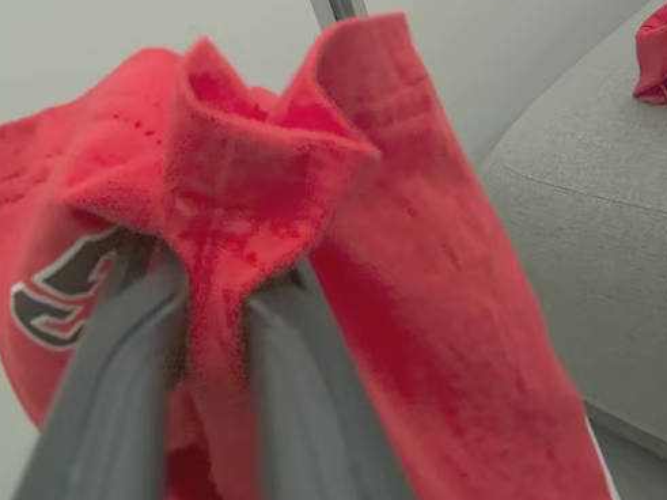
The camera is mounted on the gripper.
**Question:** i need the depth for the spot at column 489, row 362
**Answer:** The camera is 143 mm from the spot at column 489, row 362.

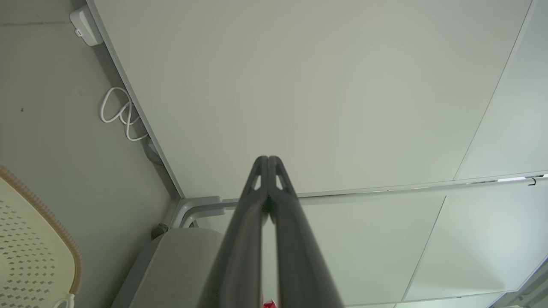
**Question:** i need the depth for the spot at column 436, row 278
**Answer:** The camera is 1301 mm from the spot at column 436, row 278.

